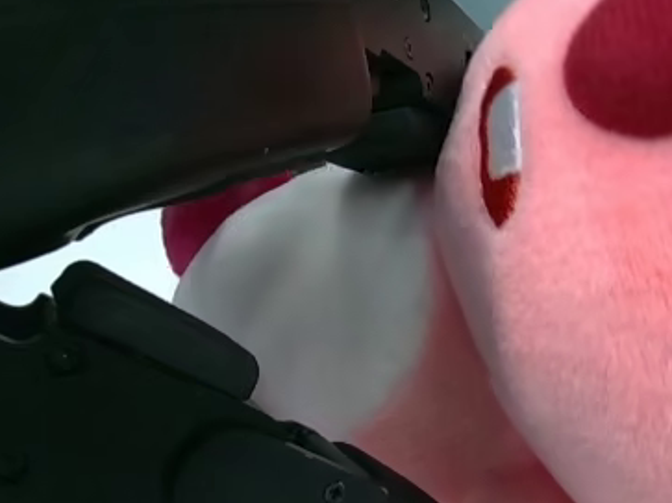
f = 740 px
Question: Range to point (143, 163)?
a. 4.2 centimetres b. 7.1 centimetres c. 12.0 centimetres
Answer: b

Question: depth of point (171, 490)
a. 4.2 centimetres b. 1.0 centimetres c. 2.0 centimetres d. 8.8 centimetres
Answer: d

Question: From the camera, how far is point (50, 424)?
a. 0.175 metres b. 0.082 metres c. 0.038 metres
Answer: b

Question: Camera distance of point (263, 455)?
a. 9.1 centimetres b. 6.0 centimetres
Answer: a

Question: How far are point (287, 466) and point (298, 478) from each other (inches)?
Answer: 0.1 inches.

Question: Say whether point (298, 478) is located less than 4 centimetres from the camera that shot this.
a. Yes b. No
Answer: b

